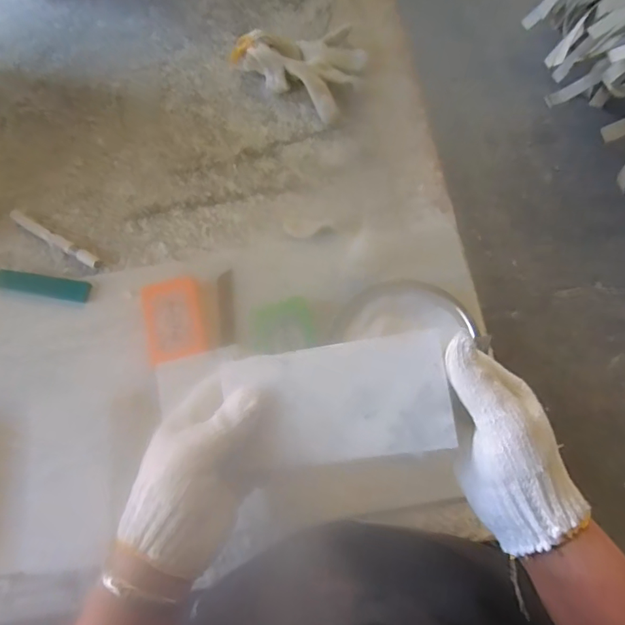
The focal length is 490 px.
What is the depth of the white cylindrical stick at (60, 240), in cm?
58.6
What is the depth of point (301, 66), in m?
0.618
